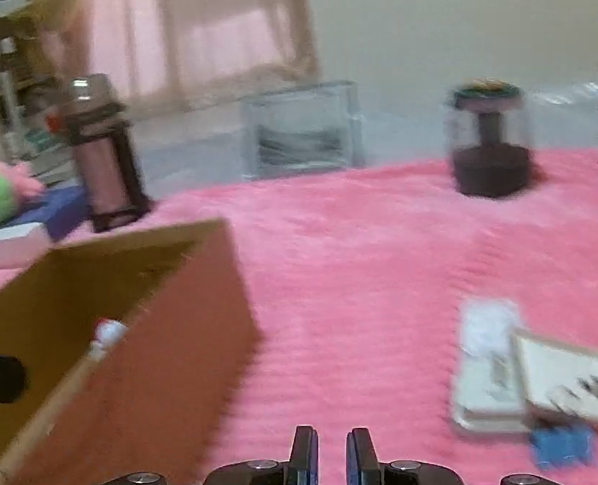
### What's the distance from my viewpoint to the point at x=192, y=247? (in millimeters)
483

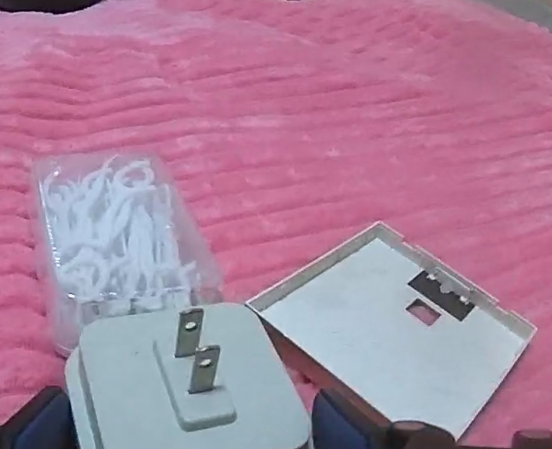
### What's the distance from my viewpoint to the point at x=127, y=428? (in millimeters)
134

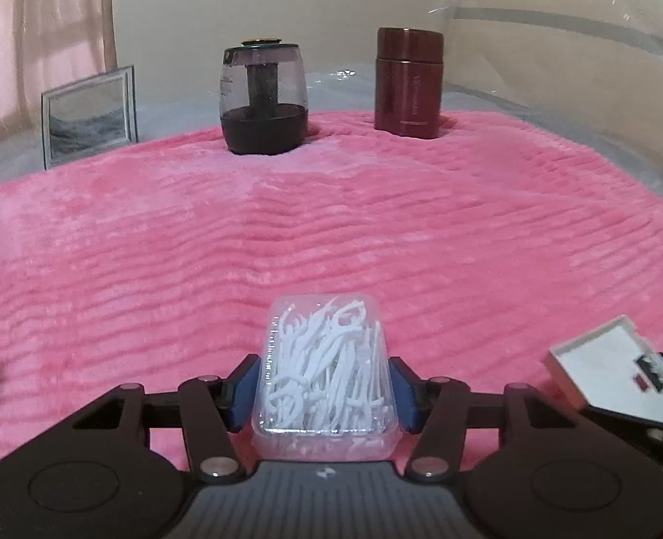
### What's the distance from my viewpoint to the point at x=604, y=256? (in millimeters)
269

